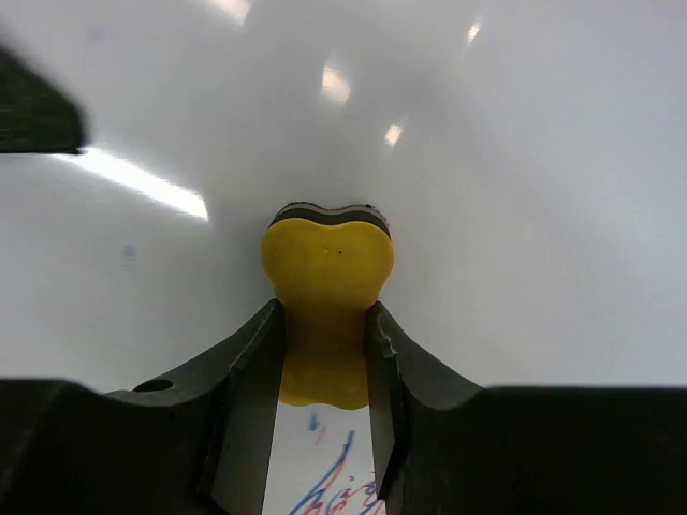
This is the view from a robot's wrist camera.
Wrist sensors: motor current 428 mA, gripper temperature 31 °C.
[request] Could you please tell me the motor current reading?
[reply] The motor current reading is 428 mA.
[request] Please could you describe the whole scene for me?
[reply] Two dark gripper fingers hold a yellow, curvy-sided object with a dark layer along one end, against a shiny white surface. Some blue and red handwriting shows near the bottom, and bright light reflections appear toward the top. Part of a dark object is also visible at the upper left.
[request] How far is the yellow eraser at pixel (x=326, y=281) from me, looking through this camera? Roughly is fine.
[reply] I'd estimate 0.13m.
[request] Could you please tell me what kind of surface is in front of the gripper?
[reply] It is a smooth, glossy white surface that looks like a whiteboard.
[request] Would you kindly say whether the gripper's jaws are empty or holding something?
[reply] The jaws are closed around an object and holding it.
[request] Range to point (x=357, y=231)? Roughly is fine.
[reply] The camera is 0.12m from point (x=357, y=231).
[request] What's the range from the camera to point (x=251, y=413)? Roughly is fine.
[reply] 0.09m from the camera.
